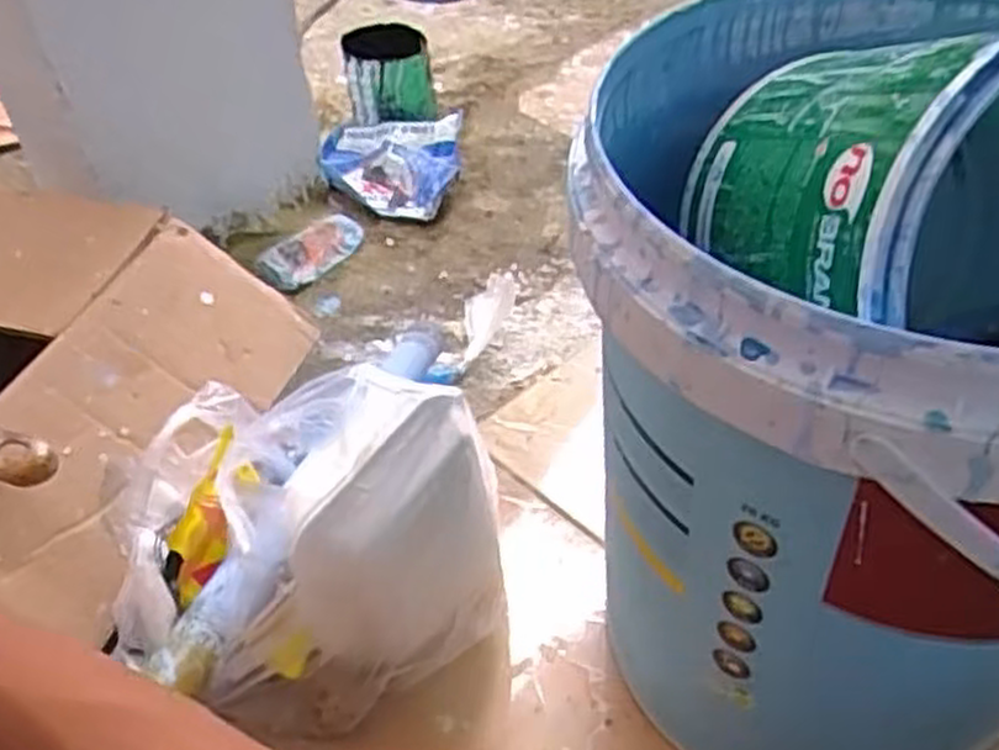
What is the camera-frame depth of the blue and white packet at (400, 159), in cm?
104.0
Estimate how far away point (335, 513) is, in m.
0.507
